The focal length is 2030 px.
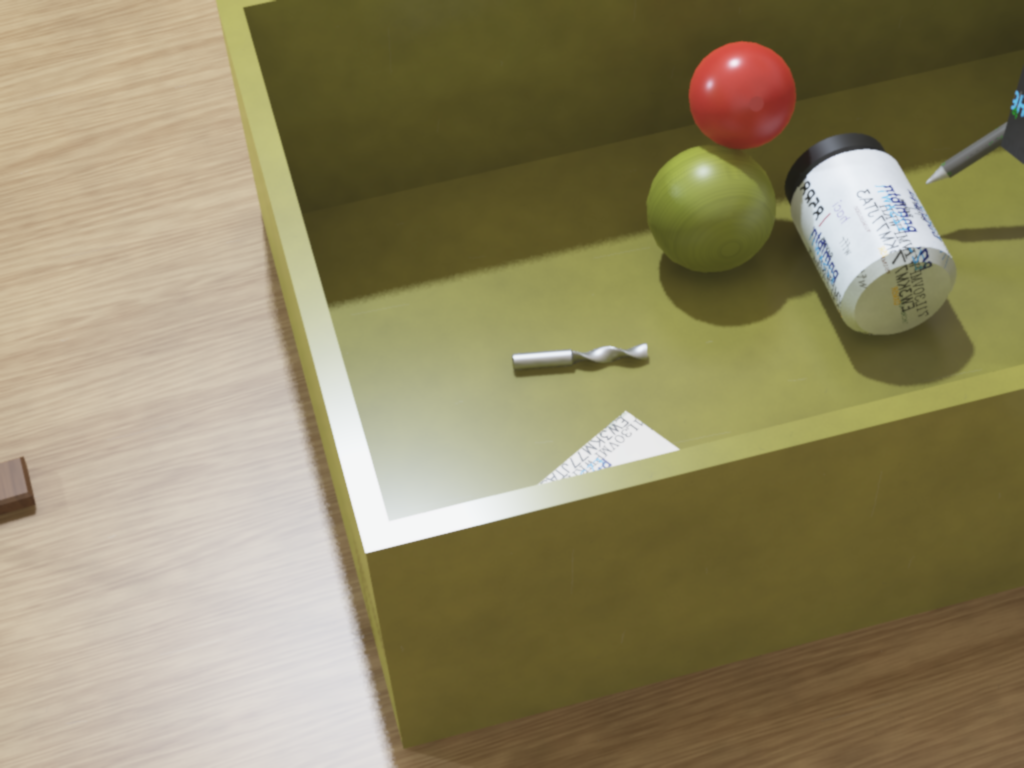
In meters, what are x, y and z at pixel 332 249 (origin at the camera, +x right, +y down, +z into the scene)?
(-0.110, -0.082, 1.247)

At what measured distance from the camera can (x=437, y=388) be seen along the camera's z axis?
1.170 m

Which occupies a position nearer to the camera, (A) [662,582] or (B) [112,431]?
(A) [662,582]

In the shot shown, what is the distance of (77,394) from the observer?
3.895ft

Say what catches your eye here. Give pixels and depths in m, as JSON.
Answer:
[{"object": "jar", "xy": [868, 235], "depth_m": 1.137}]

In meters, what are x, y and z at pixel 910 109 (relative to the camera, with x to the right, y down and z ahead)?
(0.254, -0.175, 1.298)

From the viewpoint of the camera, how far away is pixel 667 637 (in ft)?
3.314

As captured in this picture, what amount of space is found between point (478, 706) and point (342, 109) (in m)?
0.391

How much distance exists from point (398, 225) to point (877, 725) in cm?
44.1

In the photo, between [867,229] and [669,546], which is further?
[867,229]

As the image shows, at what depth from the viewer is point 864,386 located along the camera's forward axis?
3.783ft

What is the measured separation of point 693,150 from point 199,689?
418 millimetres

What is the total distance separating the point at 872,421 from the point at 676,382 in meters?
0.250

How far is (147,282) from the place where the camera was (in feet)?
4.075

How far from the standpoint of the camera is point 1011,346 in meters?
1.166

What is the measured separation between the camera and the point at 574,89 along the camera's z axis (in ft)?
4.104

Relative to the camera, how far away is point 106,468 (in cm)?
115.0

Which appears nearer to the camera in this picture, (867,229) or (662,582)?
(662,582)
